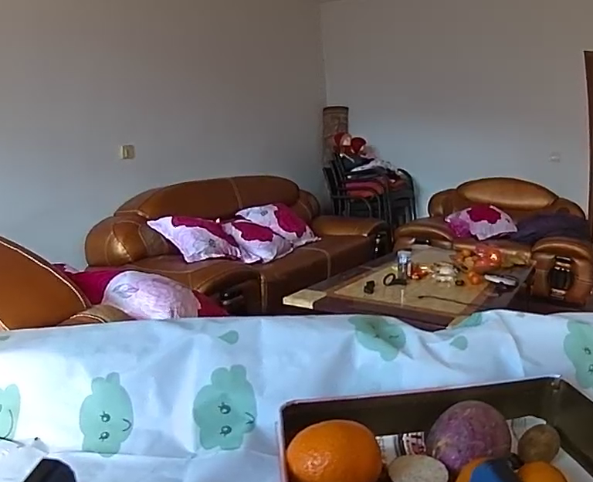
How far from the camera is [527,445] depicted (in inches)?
9.84

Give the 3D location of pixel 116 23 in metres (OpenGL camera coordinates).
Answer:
(-1.119, 1.465, -2.699)

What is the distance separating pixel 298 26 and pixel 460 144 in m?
1.929

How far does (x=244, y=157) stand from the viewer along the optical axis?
12.348ft

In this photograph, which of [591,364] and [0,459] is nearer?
[0,459]

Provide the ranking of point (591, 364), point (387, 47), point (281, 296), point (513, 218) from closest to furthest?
point (591, 364), point (281, 296), point (513, 218), point (387, 47)

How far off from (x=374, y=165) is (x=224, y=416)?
405.8 centimetres

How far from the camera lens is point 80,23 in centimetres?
247.7

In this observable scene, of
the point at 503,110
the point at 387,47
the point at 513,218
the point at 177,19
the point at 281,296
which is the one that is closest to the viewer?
the point at 281,296

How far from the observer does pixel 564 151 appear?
375.0 cm

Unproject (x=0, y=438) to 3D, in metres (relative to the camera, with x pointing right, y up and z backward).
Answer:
(-0.227, -0.142, -0.286)

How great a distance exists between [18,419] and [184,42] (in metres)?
3.367

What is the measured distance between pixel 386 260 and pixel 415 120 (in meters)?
2.495

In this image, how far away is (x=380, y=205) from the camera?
4124 mm

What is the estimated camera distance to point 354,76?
464.4 cm

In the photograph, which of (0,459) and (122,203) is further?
(122,203)

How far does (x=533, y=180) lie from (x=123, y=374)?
14.129ft

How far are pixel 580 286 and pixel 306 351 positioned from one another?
10.612ft

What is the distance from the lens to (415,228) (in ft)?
11.937

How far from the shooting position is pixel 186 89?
3.241m

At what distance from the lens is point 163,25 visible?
119.39 inches

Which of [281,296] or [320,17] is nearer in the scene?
[281,296]

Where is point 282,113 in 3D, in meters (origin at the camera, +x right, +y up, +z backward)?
(-0.112, 1.160, -4.193)
